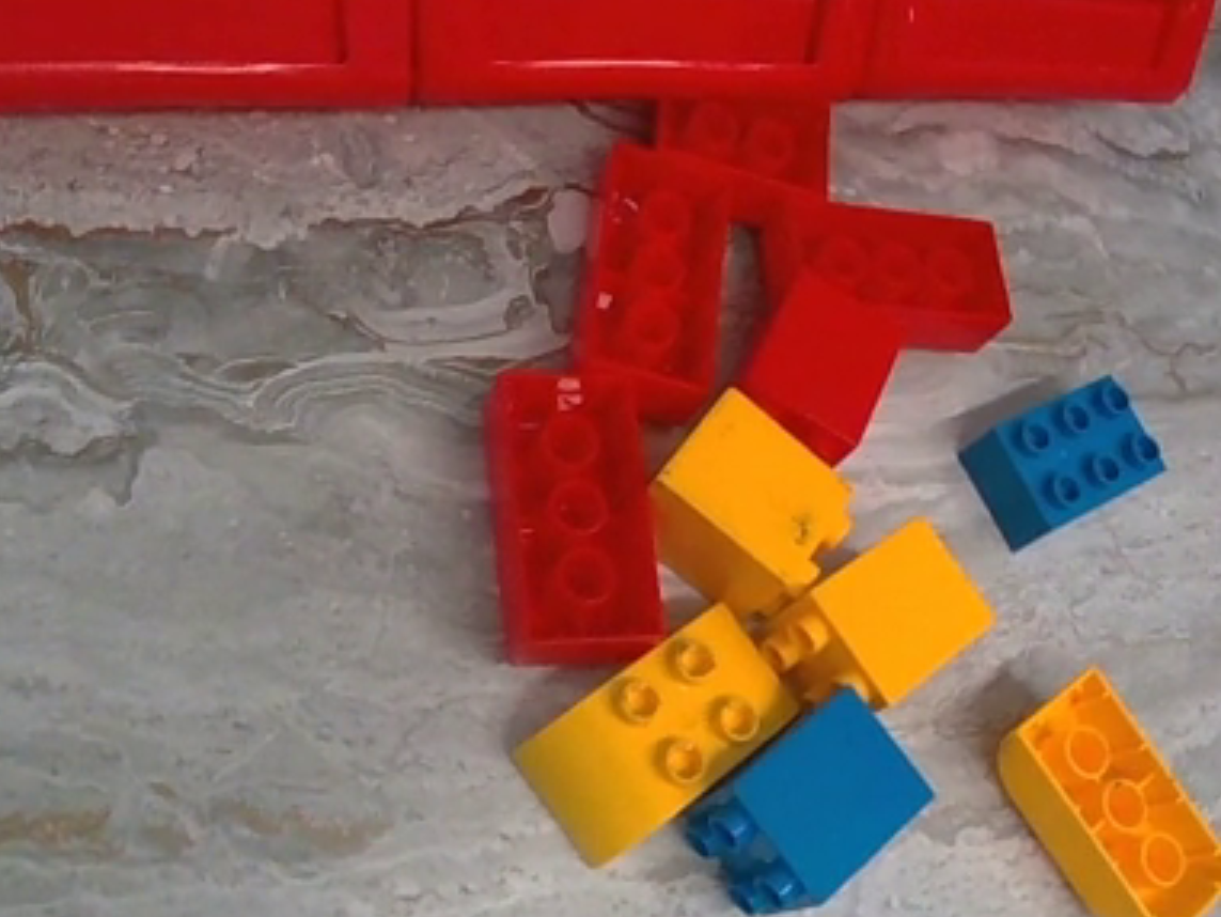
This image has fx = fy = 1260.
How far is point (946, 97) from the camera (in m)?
0.358
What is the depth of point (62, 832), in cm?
24.3
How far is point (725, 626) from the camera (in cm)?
28.9
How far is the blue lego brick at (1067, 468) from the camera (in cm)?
34.0
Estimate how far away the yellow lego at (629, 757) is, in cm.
28.1
